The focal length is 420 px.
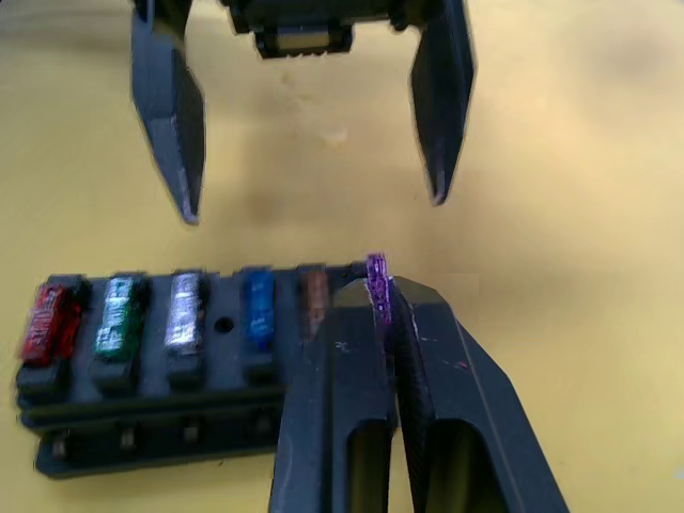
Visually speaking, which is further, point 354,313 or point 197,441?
point 197,441

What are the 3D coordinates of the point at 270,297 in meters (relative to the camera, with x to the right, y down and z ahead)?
(-0.018, 0.010, 0.109)

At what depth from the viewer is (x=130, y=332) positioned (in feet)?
0.35

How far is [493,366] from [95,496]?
10.9 cm

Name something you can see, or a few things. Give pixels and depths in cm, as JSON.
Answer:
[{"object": "purple fuse", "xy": [376, 280], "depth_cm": 10.0}]

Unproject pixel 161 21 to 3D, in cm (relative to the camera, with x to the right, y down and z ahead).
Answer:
(-5.2, -6.9, 12.4)

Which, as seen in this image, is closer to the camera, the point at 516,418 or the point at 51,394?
the point at 516,418

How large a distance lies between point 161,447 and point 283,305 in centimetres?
4.8

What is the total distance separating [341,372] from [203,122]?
0.10 meters

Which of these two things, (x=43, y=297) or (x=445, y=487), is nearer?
(x=445, y=487)

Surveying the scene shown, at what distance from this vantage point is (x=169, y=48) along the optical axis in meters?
0.12

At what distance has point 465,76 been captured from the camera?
128 millimetres

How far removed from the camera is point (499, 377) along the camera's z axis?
0.212ft

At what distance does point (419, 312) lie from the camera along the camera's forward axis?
0.07 metres

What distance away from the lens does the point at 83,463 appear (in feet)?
0.36

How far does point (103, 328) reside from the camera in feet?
0.34

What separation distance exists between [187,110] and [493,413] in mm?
112

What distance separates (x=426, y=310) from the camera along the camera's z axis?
75mm
